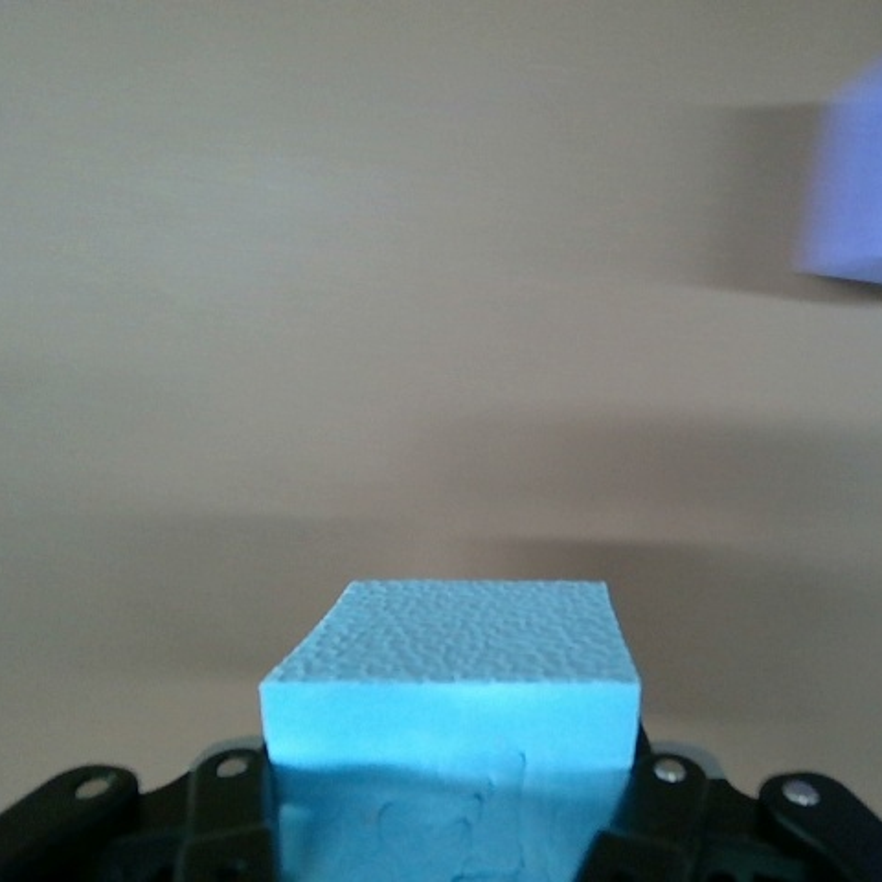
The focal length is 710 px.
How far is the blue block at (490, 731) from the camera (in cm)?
11.3
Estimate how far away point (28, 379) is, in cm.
25.6
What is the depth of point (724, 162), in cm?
24.3
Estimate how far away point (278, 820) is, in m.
0.112
